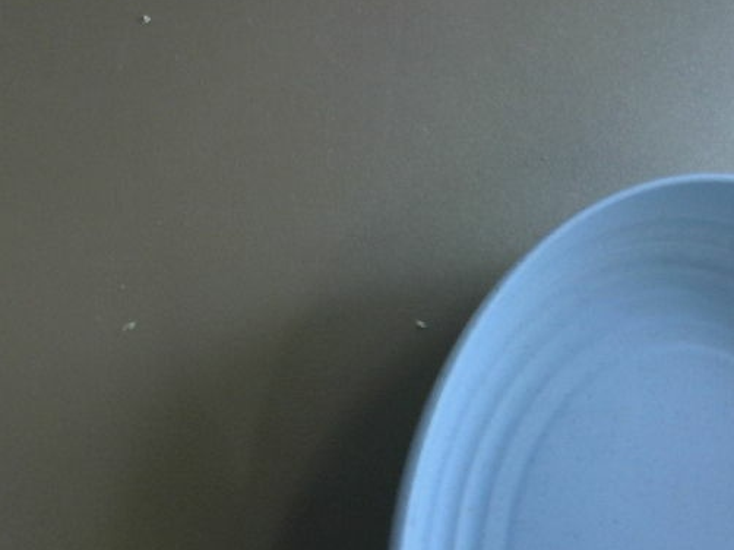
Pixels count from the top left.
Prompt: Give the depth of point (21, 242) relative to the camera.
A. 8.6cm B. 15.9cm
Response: B.

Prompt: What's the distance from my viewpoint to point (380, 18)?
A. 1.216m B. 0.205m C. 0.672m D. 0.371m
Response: B.

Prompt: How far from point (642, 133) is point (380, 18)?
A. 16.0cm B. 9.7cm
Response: B.

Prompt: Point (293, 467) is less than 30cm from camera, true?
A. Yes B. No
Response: A.

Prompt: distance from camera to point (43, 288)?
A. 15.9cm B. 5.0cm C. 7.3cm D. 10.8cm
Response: A.

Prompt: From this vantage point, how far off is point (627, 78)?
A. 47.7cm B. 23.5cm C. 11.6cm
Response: B.

